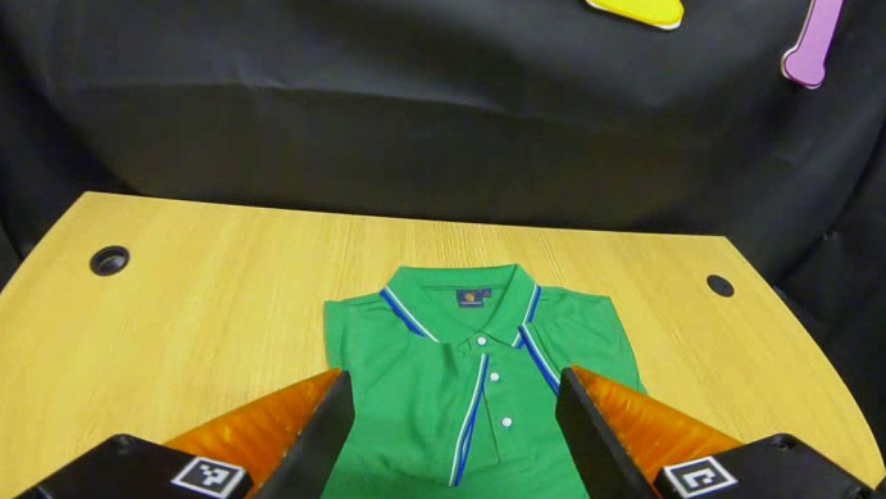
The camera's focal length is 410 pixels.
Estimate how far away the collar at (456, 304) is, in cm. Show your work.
Actual size ≈ 15.1 cm
Opposite edges: (390, 304), (534, 304)
Size in the image = 534 - 390 = 144 px
Depth = focal length × actual size / size in the image = 410 × 15.1 / 144 = 43.0 cm
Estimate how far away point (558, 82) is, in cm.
44.0
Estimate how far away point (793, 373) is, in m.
0.38
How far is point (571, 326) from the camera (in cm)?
41.0
